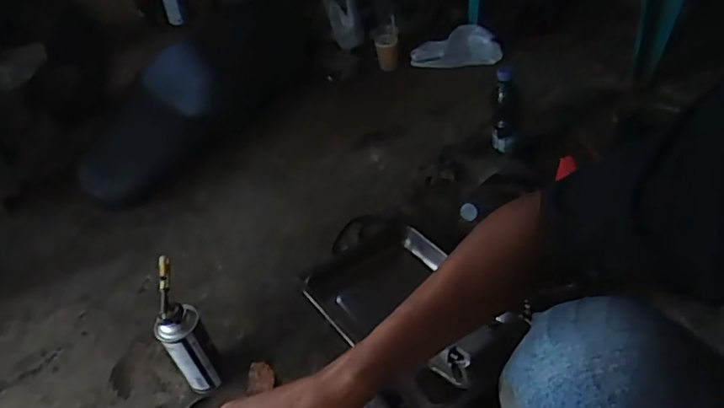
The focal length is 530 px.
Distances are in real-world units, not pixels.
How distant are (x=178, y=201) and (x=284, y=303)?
47.9 cm

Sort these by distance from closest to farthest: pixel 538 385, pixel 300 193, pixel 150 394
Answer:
pixel 538 385 → pixel 150 394 → pixel 300 193

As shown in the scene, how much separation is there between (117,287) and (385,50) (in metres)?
0.897

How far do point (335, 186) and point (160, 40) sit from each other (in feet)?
2.479

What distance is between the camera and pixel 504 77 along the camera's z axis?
1025 millimetres

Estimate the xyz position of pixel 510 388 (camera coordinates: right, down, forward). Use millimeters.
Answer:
(98, 121, 349)

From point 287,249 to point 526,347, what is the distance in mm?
797

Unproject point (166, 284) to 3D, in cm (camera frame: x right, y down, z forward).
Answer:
(-29.9, 12.3, 80.8)

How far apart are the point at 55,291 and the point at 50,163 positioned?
400 mm

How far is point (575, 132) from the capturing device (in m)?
1.180

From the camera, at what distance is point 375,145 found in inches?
51.08

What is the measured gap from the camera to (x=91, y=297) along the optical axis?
1.144 meters

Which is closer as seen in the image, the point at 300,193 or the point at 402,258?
the point at 402,258

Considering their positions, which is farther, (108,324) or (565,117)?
(565,117)

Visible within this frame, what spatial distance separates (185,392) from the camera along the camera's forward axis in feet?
2.986

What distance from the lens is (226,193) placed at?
1273 mm

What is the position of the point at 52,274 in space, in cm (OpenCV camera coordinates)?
(-67.1, 15.2, 114.8)

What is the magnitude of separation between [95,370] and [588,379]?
93.4 cm

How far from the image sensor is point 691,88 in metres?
1.231

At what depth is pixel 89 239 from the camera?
3.789ft

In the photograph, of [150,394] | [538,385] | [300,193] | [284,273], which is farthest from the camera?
[300,193]

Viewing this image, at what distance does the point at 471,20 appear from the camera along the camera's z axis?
1.469 metres

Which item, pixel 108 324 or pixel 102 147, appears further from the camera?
pixel 102 147
